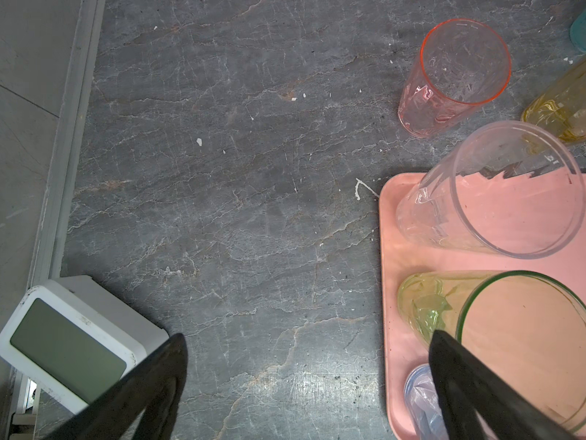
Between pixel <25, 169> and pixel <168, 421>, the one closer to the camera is pixel <168, 421>.
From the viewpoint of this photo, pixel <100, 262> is 31 cm away.
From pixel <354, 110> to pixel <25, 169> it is 44 cm.
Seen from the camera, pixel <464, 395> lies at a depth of 7 cm.
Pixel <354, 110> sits 31 cm from the camera.
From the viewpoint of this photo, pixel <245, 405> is 28 cm away.
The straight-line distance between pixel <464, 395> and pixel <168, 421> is 10 cm.
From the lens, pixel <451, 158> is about 16 cm away.
